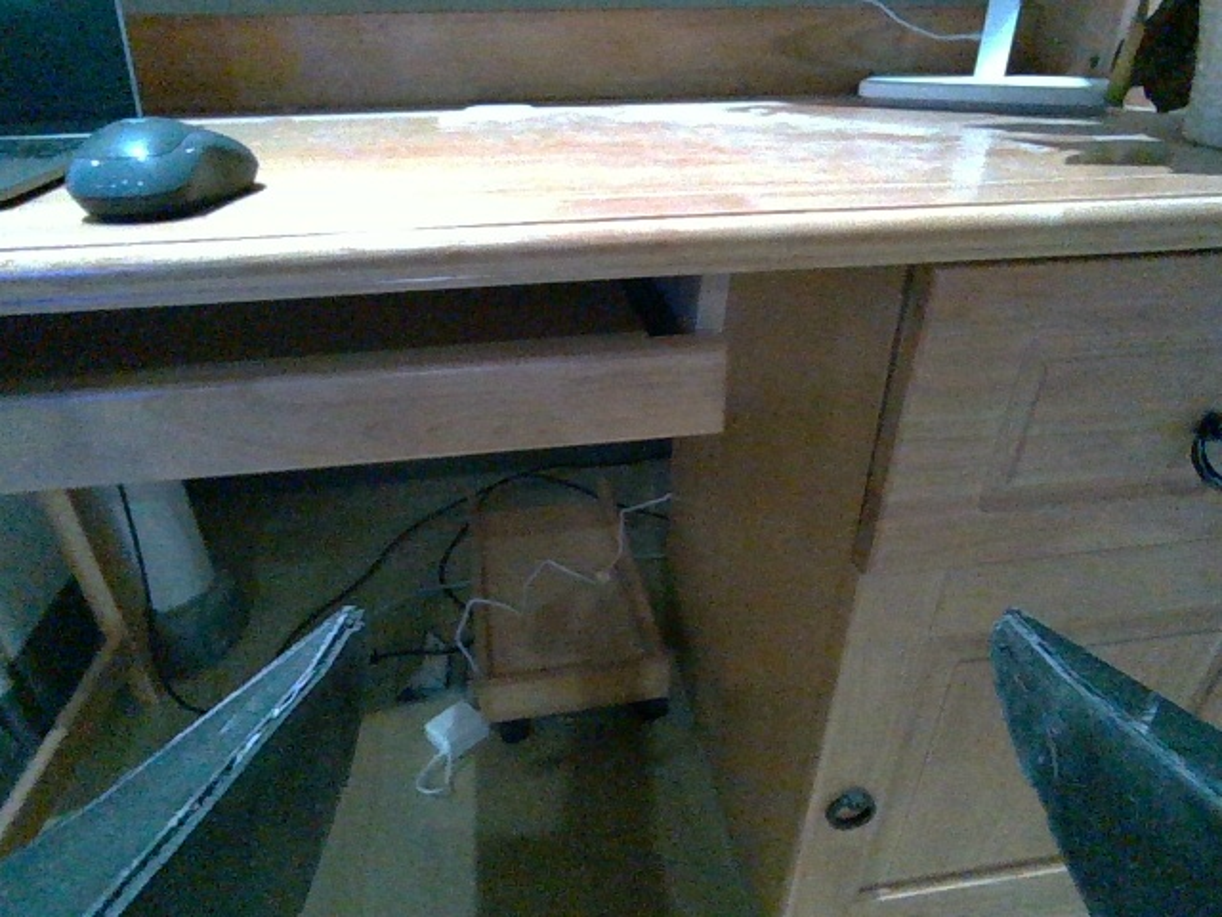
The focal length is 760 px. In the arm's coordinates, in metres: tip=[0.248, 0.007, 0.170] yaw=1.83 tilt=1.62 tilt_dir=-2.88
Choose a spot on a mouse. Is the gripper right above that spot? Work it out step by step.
Mouse: at (146, 167)
Spot straight below the gripper: (670, 693)
Gap right in the image ≈ -0.206 m
Gap up in the image ≈ 0.264 m
Image right, in the arm's axes = (cos(yaw), sin(yaw)) = (cos(1.83), sin(1.83)) = (-0.256, 0.967)
Image up, in the arm's axes = (-sin(yaw), cos(yaw)) = (-0.967, -0.256)
Move = gap right * image right + gap up * image up = -0.206 * (-0.256, 0.967) + 0.264 * (-0.967, -0.256) = (-0.203, -0.267) m
Goal = tip + move = (0.248, 0.007) + (-0.203, -0.267) = (0.045, -0.260) m
Distance to move = sqrt((-0.203)^2 + (-0.267)^2) = 0.335 m
Lined up (within 0.02 m)? 0.335 >= 0.02, so no
